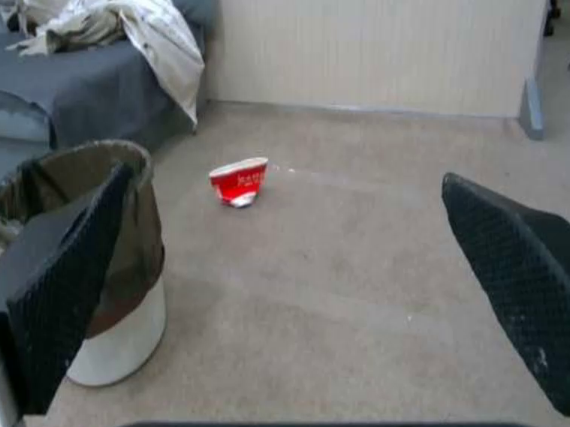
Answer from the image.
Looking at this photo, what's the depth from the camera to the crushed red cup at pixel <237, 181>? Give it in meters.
0.964
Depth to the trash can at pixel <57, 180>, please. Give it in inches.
26.3
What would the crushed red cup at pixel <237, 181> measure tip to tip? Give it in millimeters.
129
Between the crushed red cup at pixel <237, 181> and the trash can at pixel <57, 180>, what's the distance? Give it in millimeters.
430
